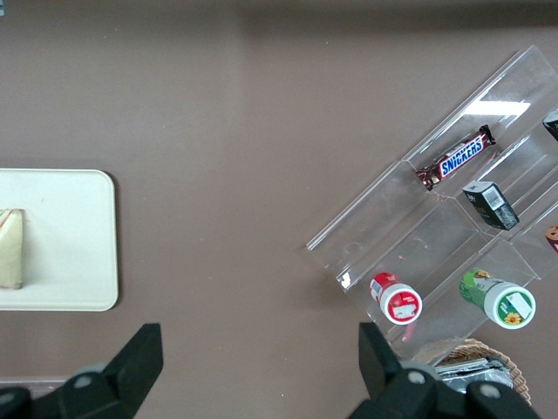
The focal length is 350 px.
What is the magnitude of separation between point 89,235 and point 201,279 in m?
0.212

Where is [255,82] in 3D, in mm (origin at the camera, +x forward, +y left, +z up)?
(593, 49, 213)

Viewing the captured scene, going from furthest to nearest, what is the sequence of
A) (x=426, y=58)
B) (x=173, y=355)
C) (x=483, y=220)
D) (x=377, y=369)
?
(x=173, y=355) → (x=426, y=58) → (x=483, y=220) → (x=377, y=369)

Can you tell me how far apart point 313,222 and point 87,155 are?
411 millimetres

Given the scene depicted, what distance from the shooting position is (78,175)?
1.986 feet

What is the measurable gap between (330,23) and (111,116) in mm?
407

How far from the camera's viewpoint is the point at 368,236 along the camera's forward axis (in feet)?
2.013

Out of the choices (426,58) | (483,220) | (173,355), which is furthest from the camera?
(173,355)

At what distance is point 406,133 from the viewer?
1.981 ft

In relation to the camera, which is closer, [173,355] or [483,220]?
[483,220]

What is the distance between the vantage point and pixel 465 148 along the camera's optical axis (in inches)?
21.90

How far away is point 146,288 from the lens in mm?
627

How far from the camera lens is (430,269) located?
2.020 ft

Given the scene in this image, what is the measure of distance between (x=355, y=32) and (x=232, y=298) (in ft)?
1.675

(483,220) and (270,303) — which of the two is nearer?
(483,220)

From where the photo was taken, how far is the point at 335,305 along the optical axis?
0.627m

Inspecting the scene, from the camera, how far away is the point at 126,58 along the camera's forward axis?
0.591 metres

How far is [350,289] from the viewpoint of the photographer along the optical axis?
0.610m

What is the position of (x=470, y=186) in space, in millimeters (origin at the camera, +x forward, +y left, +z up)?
(504, -269, 30)

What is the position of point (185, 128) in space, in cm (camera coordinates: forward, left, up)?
(59.9, 17.1, 13.5)

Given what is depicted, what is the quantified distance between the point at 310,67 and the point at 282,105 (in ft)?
0.261

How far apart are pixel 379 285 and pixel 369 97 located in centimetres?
31.9
